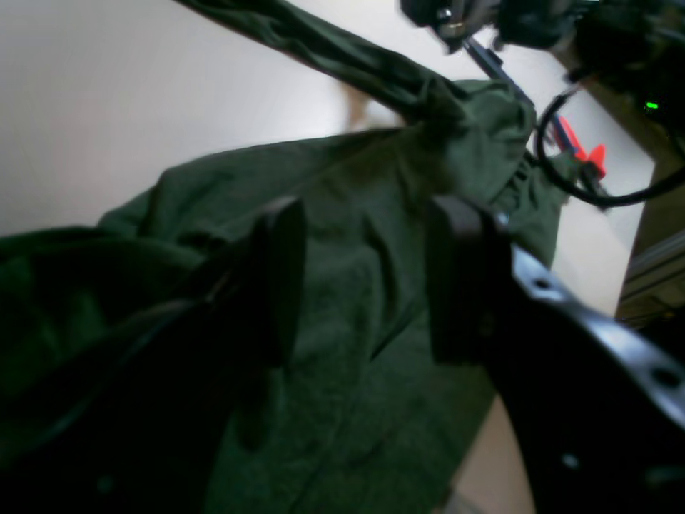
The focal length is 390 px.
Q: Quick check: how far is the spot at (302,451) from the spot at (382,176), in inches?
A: 8.5 in
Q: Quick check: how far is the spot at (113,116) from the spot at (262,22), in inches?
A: 7.3 in
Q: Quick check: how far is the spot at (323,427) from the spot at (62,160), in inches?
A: 7.2 in
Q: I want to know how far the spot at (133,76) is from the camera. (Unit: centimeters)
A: 25.2 cm
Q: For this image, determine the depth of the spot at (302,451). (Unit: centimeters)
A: 17.5 cm
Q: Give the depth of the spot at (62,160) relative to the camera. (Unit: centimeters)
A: 20.2 cm
